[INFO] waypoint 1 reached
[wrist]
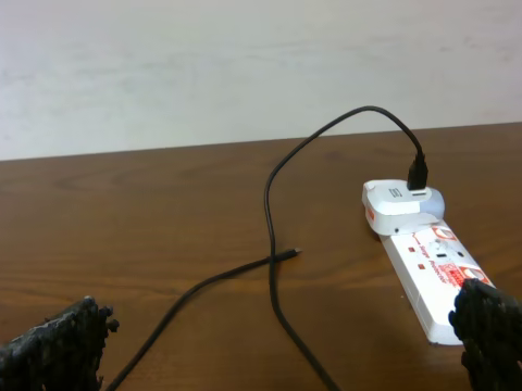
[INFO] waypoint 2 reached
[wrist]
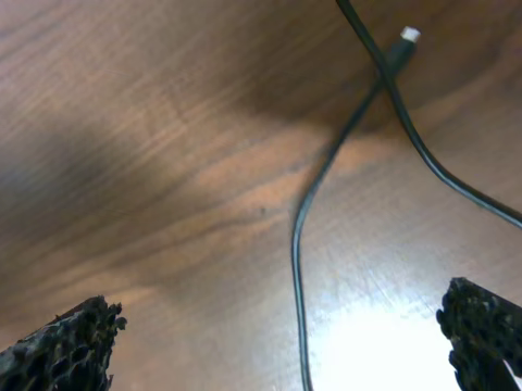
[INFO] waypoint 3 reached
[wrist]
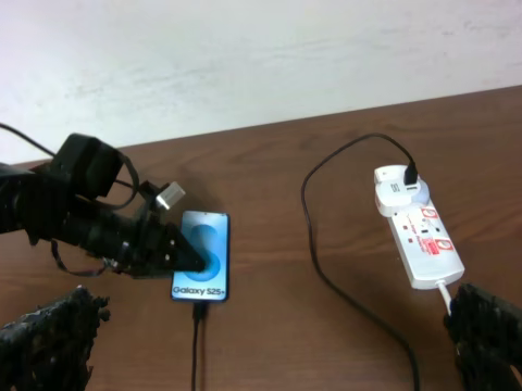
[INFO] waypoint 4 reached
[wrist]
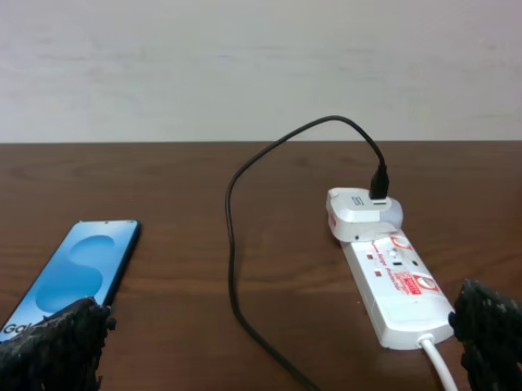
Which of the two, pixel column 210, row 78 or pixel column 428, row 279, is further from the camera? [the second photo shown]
Pixel column 210, row 78
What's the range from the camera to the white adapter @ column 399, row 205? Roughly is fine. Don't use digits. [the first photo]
Three hundred twenty-four millimetres
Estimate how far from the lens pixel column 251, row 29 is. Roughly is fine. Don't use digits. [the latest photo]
Five hundred twenty-seven millimetres
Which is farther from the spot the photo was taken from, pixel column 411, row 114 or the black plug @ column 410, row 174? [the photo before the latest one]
Pixel column 411, row 114
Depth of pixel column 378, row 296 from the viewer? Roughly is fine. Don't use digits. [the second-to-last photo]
Four hundred forty-one millimetres
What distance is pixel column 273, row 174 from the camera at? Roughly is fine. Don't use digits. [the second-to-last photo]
Six hundred forty-three millimetres
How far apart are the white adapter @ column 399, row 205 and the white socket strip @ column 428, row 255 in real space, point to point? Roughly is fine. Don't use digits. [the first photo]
Fifty-two millimetres
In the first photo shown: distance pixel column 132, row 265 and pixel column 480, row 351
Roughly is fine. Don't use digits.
Three hundred forty-one millimetres
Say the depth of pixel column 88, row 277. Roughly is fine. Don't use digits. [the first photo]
Three hundred fifty-seven millimetres
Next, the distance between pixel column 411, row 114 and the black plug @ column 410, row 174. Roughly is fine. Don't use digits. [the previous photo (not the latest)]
Two hundred fifty millimetres
